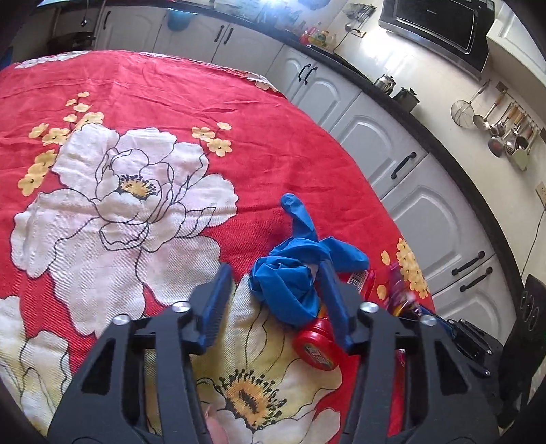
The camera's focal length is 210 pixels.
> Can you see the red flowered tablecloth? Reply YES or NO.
YES
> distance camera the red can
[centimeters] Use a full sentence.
The camera is separated from the red can by 9.8 cm.
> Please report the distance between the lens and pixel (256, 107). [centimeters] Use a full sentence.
Relative to the camera, pixel (256, 107) sits at a depth of 29.2 cm.
